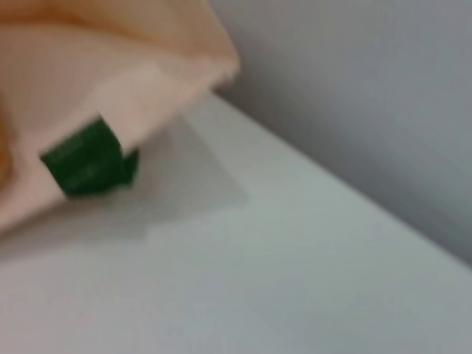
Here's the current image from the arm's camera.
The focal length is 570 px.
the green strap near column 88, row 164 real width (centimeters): 4
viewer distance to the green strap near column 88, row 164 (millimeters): 301
